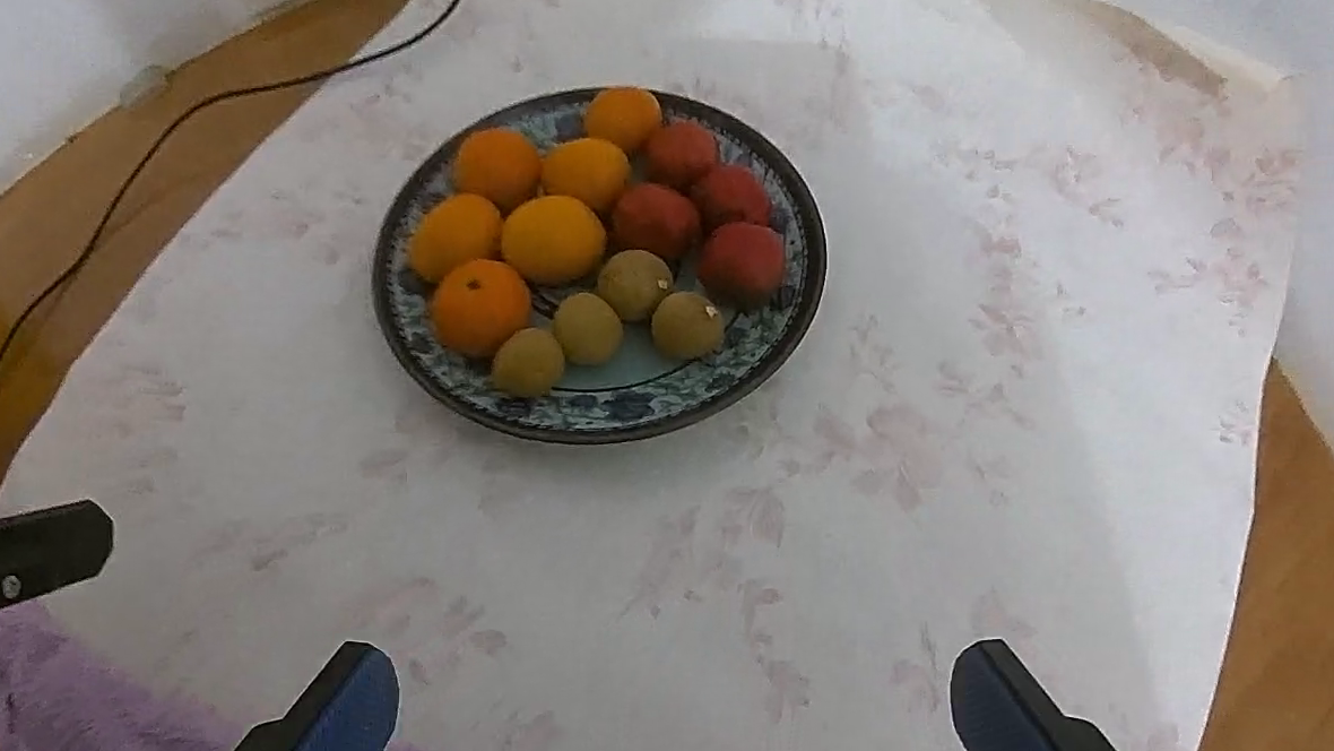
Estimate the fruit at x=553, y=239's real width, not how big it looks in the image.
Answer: 0.038 m.
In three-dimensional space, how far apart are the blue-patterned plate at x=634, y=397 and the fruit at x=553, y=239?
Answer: 0.065 m.
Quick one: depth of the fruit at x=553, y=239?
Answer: 0.240 m.
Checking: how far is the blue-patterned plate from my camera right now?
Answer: 0.242 m.
